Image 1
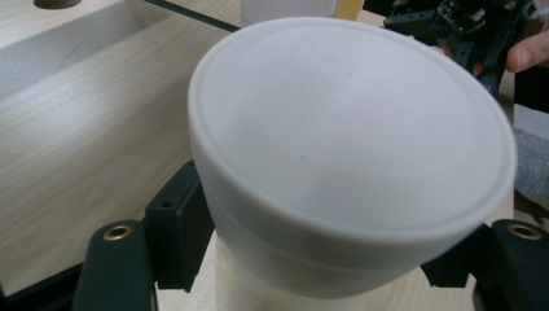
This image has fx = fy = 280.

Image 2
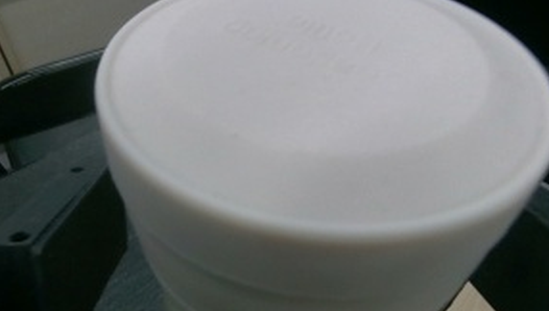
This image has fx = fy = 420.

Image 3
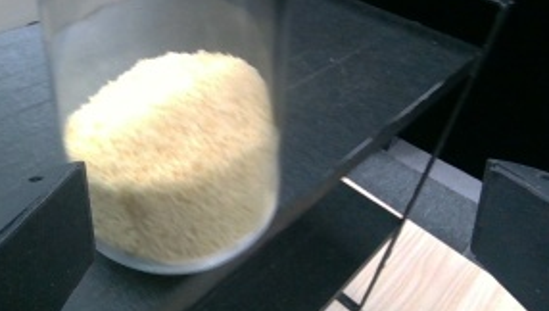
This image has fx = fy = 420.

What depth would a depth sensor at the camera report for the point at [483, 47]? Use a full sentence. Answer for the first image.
The range from the camera to the point at [483, 47] is 10.7 in.
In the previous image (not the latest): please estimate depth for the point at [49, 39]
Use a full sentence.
Along the camera's viewing axis, the point at [49, 39] is 57.6 in out.
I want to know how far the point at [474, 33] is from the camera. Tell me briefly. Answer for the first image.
The scene depth at the point at [474, 33] is 10.7 in.
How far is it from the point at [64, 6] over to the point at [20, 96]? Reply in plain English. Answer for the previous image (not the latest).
Straight-line distance, the point at [64, 6] to the point at [20, 96]: 34.8 in.
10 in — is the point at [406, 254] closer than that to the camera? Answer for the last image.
no
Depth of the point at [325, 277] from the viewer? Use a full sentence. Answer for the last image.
The z-distance from the camera to the point at [325, 277] is 12.8 in.
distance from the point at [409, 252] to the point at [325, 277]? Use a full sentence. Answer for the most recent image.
The real-world distance between the point at [409, 252] and the point at [325, 277] is approximately 8.9 in.
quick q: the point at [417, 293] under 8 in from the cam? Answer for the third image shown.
no
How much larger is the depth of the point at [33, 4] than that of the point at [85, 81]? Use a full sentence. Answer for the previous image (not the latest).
Taking the point at [85, 81] as the reference, the point at [33, 4] is farther away by 23.6 in.
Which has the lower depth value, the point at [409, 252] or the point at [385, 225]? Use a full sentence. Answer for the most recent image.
The nearer to the camera, of the point at [409, 252] and the point at [385, 225], is the point at [385, 225].
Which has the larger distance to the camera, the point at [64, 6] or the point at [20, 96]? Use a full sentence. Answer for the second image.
Of the two, the point at [64, 6] and the point at [20, 96], the farther is the point at [64, 6].
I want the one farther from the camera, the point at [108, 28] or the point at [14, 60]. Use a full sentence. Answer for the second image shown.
Checking the point at [108, 28] against the point at [14, 60], the farther from the camera turns out to be the point at [108, 28].
